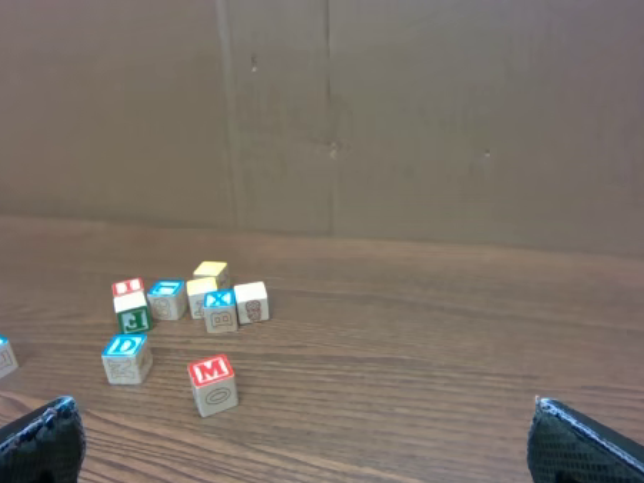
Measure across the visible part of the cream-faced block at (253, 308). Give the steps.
Physical size ≈ 3.9 cm
Opposite edges: (250, 284), (255, 322)
Apparent size = √((255 - 250)² + (322 - 284)²) = 38 px
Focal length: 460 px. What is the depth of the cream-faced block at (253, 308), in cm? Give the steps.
Distance from the camera = focal length · physical size / apparent size = 460 · 3.9 / 38 = 47.2 cm
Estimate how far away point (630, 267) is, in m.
0.53
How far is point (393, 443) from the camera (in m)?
0.32
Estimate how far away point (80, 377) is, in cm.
40.3
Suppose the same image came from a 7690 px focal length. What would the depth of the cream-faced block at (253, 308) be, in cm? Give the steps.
Distance from the camera = focal length · physical size / apparent size = 7690 · 3.9 / 38 = 789.2 cm
